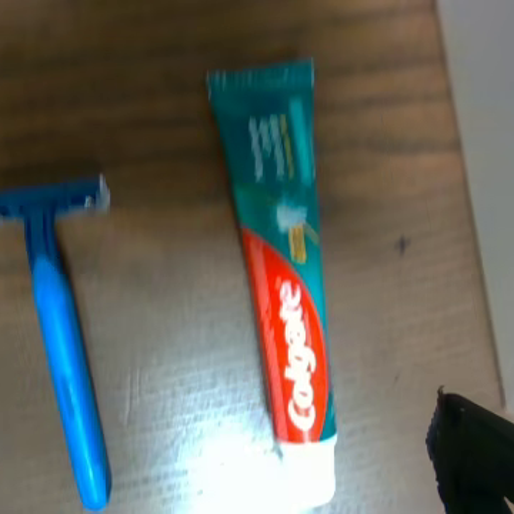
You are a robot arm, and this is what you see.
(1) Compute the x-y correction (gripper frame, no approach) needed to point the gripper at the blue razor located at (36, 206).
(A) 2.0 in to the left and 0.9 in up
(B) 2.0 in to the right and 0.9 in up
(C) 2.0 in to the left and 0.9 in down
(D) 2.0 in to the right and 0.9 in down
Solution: (A) 2.0 in to the left and 0.9 in up
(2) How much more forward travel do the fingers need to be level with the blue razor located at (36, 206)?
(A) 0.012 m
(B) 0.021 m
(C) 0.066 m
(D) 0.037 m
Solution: (C) 0.066 m
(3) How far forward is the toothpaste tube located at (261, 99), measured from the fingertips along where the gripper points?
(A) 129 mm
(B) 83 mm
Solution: (B) 83 mm
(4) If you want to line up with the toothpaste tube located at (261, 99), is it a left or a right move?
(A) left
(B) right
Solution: (B) right
